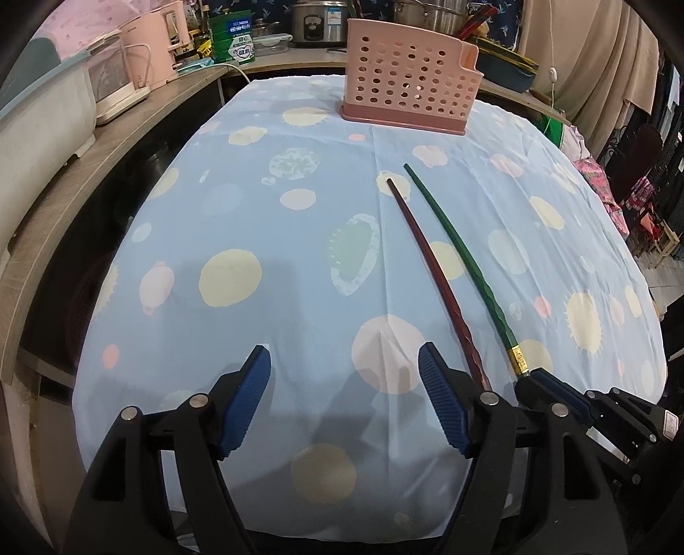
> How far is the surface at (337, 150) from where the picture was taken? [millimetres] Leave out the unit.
256
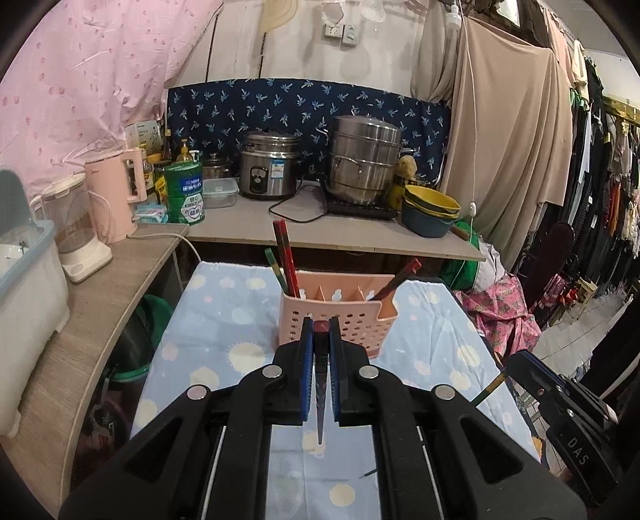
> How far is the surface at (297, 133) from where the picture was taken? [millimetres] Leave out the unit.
1057
